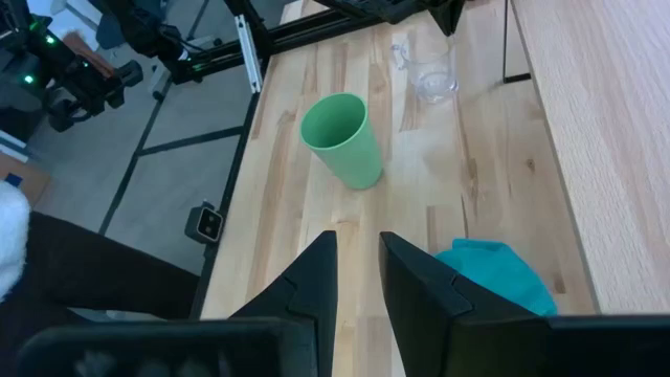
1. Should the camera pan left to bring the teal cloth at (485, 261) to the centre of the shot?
no
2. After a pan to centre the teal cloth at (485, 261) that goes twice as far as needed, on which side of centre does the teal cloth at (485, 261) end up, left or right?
left
